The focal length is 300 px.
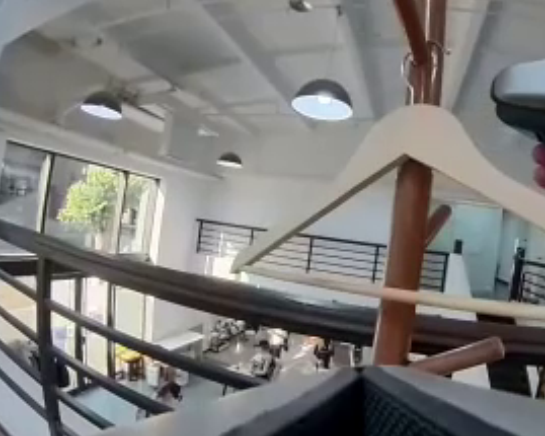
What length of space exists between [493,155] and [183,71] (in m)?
6.259

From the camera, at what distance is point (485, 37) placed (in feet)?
9.970

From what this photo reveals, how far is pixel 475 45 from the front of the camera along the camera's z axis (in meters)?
3.044

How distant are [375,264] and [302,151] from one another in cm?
317.3

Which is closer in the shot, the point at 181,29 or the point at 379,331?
the point at 379,331

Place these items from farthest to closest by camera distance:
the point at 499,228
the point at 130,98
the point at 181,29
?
the point at 499,228 > the point at 130,98 > the point at 181,29

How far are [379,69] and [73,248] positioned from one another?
4.861 meters

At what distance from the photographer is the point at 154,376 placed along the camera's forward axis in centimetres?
638.4

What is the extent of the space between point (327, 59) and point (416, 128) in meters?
4.790

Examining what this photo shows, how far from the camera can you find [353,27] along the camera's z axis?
3.359 meters

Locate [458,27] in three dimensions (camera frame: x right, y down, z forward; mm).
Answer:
(2194, -2443, 2968)

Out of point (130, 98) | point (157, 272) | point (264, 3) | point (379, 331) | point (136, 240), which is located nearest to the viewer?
point (379, 331)

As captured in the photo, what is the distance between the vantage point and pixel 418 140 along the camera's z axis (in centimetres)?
21.3

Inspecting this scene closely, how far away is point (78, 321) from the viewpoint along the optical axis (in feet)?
3.393

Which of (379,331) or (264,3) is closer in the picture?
(379,331)

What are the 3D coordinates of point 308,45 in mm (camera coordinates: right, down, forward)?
(427, -2470, 4048)

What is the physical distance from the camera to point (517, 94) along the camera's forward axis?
145 millimetres

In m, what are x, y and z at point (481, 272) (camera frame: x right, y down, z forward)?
(4.768, 1.321, 5.944)

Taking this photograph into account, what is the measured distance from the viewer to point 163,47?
432.7cm

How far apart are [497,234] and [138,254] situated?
8.495 m

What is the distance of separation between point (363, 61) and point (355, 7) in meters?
1.207

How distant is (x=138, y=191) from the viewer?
283.77 inches

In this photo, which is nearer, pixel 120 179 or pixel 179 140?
pixel 179 140
